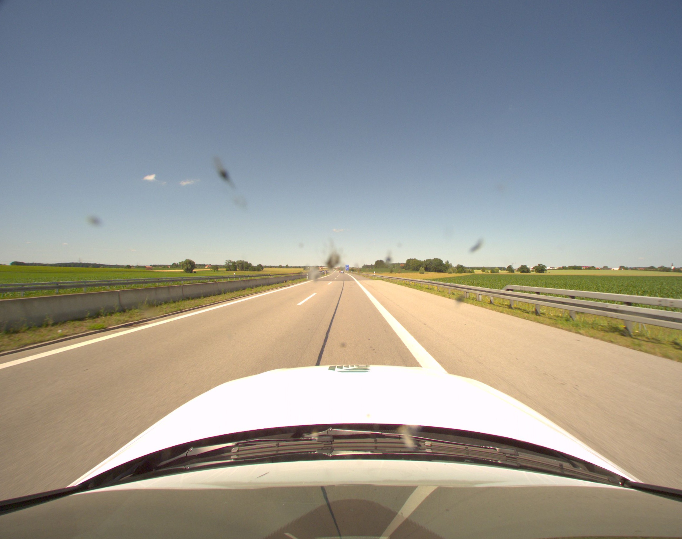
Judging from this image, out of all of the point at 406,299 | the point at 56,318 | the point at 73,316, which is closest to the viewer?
the point at 56,318

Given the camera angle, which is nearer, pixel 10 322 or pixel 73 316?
pixel 10 322

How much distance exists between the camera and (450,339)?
18.3 ft

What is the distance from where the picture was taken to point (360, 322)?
7.67 meters

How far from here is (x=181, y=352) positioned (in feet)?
16.5

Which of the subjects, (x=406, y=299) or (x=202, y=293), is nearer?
(x=406, y=299)

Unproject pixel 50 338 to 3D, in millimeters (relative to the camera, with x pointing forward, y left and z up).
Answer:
(6040, 7000, -1635)

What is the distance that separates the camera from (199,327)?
7261 mm

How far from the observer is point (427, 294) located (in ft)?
51.8

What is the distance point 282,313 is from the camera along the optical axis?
9673 mm

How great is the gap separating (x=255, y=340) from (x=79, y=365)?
9.48 feet

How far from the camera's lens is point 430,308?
10.2 m

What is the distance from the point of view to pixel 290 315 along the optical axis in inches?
357

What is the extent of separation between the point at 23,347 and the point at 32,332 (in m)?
1.10

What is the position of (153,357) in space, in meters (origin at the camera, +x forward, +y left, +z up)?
(4.77, 3.59, -1.64)

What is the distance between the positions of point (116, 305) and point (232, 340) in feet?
21.5

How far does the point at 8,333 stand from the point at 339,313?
27.0 feet

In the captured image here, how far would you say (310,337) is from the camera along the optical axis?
593 cm

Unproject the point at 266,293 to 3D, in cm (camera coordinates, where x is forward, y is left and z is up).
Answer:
(1852, 575, -186)

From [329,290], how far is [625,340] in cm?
1710

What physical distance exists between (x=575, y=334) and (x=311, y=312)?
757cm

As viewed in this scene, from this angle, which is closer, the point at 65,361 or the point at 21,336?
the point at 65,361

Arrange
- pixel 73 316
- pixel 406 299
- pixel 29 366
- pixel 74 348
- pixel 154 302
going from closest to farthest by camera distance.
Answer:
pixel 29 366 → pixel 74 348 → pixel 73 316 → pixel 154 302 → pixel 406 299
